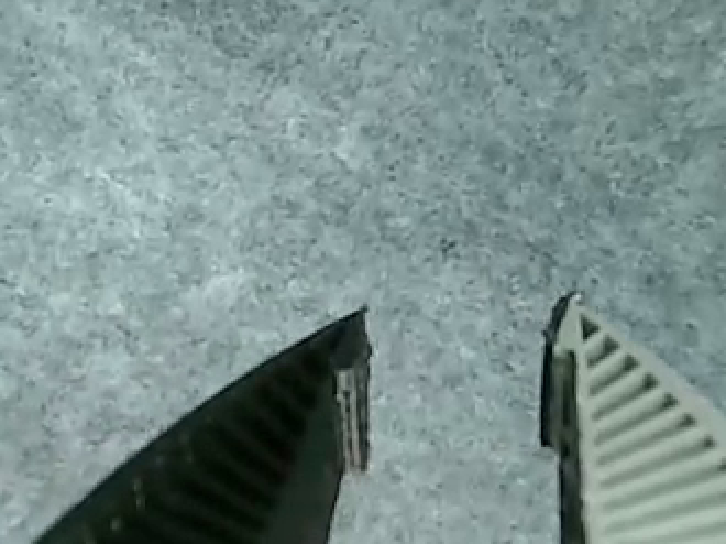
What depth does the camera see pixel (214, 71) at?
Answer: I'd say 0.153 m.
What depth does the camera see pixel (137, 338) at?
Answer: I'd say 0.169 m.
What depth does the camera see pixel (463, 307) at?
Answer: I'd say 0.166 m.
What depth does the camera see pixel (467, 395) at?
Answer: I'd say 0.171 m.
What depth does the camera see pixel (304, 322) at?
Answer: I'd say 0.167 m.
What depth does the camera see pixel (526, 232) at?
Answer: I'd say 0.161 m.
